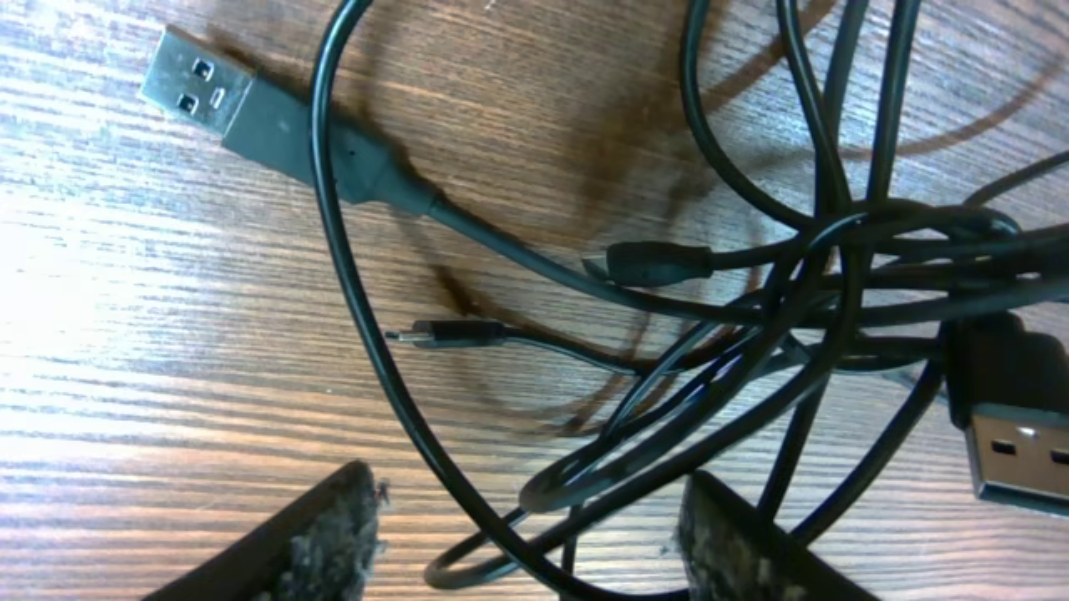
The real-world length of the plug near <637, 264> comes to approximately 3.1 cm.
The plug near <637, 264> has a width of 1.1 cm.
